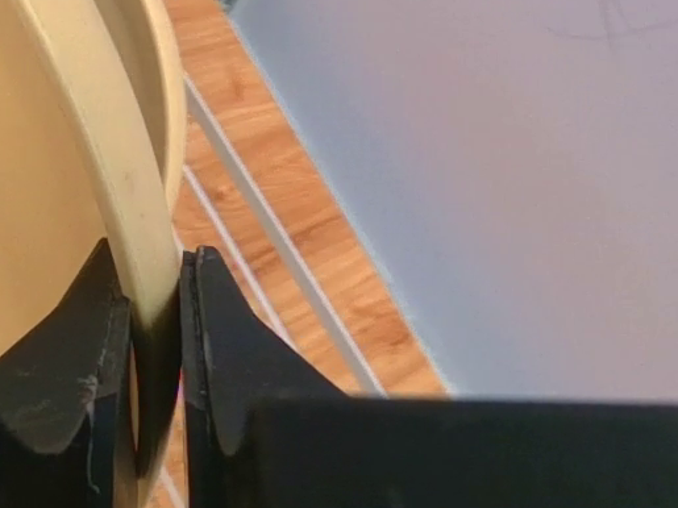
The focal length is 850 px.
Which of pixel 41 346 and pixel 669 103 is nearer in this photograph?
pixel 41 346

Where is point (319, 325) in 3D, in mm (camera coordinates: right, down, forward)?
(-15, 43, 533)

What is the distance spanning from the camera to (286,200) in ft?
1.83

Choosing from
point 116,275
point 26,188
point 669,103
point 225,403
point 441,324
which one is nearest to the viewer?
point 225,403

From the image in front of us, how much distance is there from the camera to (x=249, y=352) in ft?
0.31

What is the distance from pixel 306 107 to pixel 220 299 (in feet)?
1.71

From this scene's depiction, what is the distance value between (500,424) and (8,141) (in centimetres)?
13.3

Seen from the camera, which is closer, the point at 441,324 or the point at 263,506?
the point at 263,506

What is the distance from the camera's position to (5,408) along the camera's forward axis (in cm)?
7.6

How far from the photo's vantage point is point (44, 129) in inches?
5.48

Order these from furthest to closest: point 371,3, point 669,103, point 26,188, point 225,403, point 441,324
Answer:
point 441,324 > point 371,3 > point 669,103 > point 26,188 > point 225,403

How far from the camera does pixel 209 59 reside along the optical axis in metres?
0.57

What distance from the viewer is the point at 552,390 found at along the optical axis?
56.5 cm

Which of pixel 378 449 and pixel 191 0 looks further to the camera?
pixel 191 0

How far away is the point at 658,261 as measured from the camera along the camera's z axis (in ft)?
1.63

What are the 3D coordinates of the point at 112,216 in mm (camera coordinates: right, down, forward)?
(-29, -5, 106)

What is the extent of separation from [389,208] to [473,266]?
0.07 meters

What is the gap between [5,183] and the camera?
155 millimetres

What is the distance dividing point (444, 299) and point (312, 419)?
564 millimetres

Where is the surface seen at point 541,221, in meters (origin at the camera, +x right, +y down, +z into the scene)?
(0.115, -0.020, 0.533)

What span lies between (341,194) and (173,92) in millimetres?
326

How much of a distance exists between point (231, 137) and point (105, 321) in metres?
0.46

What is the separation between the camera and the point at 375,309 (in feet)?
1.85
